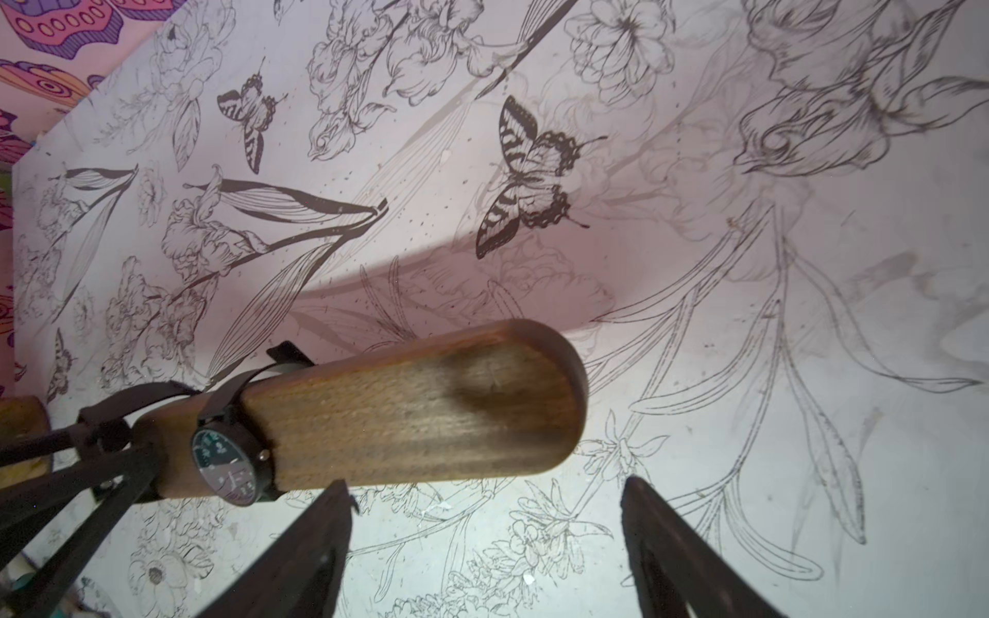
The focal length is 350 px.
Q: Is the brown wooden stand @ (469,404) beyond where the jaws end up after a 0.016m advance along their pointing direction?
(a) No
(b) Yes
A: (b) Yes
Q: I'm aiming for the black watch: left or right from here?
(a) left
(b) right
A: (a) left
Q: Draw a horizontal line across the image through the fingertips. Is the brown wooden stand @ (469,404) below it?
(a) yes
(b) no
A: (b) no
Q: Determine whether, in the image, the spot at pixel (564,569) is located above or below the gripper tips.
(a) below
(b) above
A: (a) below
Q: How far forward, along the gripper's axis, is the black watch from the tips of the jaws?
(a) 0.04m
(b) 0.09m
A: (a) 0.04m
